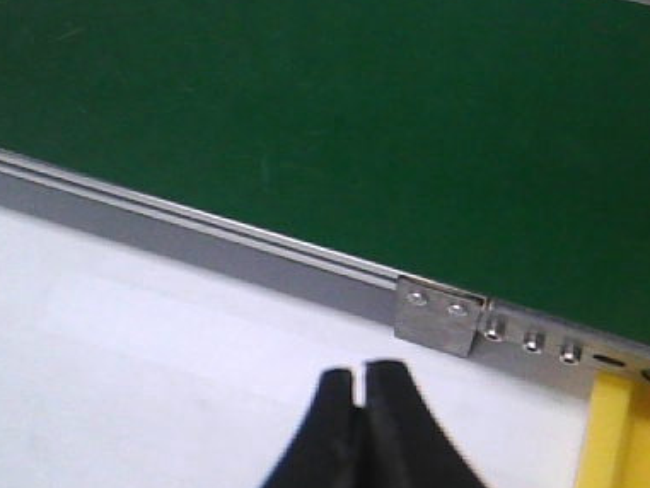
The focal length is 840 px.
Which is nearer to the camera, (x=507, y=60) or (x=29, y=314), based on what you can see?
(x=507, y=60)

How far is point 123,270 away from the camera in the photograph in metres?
0.394

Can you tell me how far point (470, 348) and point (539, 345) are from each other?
0.050 metres

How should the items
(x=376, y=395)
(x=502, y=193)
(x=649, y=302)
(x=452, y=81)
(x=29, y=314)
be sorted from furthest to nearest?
1. (x=29, y=314)
2. (x=452, y=81)
3. (x=502, y=193)
4. (x=649, y=302)
5. (x=376, y=395)

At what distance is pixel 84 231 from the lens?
0.403 metres

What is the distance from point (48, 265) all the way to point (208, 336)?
0.276ft

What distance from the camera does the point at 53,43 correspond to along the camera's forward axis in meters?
0.359

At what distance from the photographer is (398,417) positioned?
9.6 cm

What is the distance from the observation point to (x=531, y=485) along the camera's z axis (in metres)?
0.348

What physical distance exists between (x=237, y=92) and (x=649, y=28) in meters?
0.175

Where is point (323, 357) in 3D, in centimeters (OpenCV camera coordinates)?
(-0.1, 5.0, 37.4)

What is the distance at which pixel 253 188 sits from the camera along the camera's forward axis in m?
0.328

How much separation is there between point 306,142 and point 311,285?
0.260ft

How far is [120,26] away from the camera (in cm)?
36.1

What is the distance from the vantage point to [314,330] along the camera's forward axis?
0.379m

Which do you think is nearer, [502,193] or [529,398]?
[502,193]

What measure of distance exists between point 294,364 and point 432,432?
0.282m

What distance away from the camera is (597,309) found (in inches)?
11.87

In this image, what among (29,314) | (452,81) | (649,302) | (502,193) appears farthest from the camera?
(29,314)

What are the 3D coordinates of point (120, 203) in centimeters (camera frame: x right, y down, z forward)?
(-8.2, -1.6, 33.9)

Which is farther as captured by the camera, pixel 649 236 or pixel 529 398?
pixel 529 398

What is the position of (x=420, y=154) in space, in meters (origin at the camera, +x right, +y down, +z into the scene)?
(0.038, -0.035, 0.330)

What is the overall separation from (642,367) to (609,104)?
4.15 inches
